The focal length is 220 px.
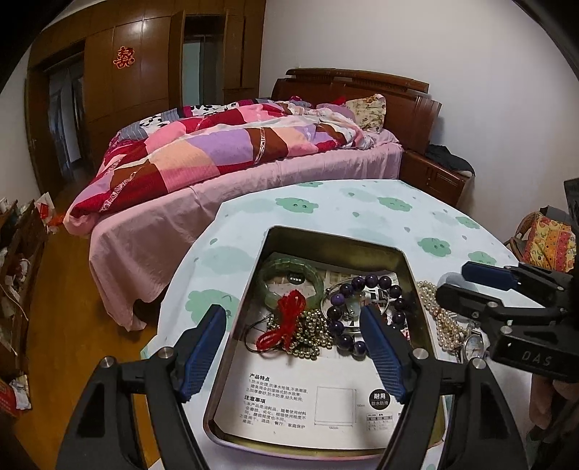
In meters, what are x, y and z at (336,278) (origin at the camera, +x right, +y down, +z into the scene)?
(0.049, 0.032, 0.240)

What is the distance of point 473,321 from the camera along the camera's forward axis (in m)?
0.19

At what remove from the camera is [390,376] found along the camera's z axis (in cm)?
7.1

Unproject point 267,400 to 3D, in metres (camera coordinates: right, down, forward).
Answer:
(-0.017, 0.107, 0.132)

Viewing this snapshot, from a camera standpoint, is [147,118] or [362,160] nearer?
[362,160]

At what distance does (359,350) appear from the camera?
16.4cm

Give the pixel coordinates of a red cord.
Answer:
(286, 318)

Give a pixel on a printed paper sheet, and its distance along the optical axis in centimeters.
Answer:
(308, 401), 13.5 centimeters

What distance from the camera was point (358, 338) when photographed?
184 millimetres

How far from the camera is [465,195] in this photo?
53.68 inches

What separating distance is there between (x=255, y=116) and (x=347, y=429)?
51.14 inches

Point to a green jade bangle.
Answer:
(290, 280)

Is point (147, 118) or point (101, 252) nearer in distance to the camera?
point (101, 252)

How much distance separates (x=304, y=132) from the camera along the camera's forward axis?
3.474ft

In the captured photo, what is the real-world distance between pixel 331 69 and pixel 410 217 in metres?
2.30

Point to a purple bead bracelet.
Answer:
(366, 289)

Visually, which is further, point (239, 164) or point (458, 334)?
point (239, 164)

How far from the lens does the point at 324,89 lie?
6.000 feet

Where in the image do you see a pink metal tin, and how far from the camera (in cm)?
(409, 280), 19.4 cm

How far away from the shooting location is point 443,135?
1.35 metres

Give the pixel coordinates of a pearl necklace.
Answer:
(440, 322)

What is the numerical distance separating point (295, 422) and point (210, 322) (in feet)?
0.32

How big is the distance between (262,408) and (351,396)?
6.8 centimetres
